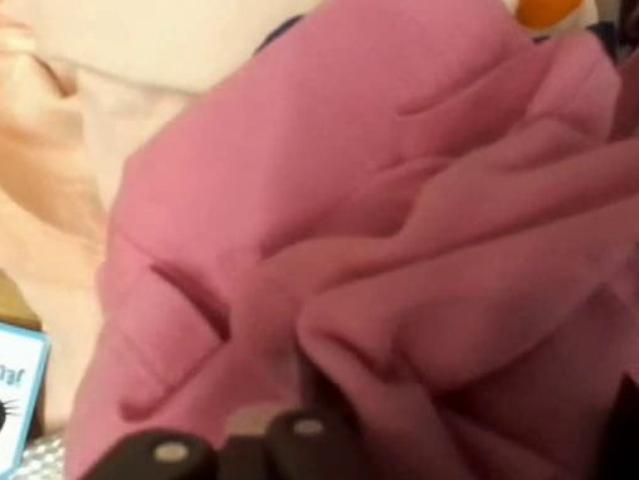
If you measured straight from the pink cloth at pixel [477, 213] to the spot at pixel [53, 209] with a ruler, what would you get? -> 13.7cm
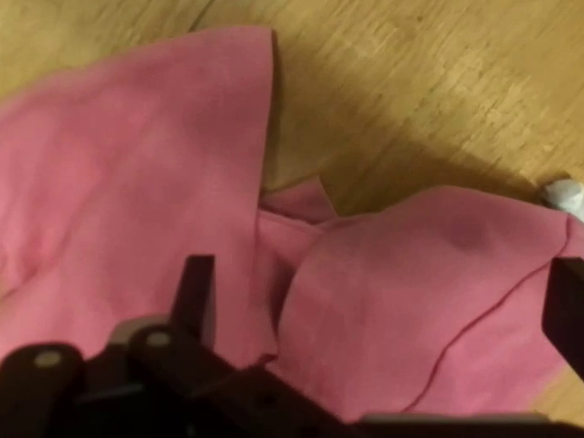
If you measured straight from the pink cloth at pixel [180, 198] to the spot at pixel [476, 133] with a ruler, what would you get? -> 11.0cm
